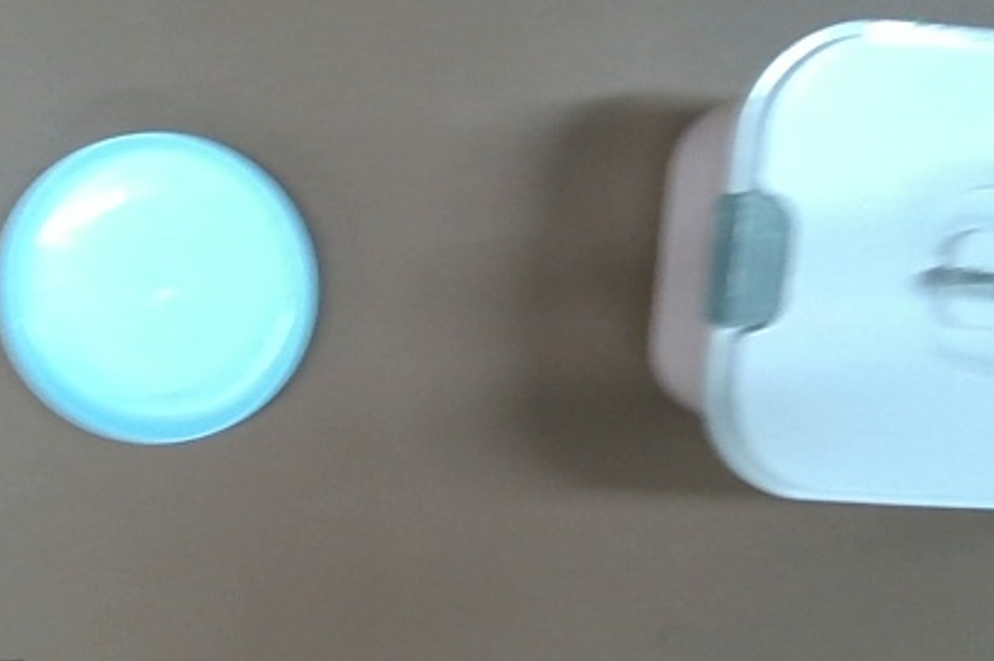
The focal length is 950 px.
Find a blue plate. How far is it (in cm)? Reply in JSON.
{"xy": [154, 290], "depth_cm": 57.4}
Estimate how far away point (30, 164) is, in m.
0.563
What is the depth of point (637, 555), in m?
0.641
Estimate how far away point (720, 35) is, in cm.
59.3
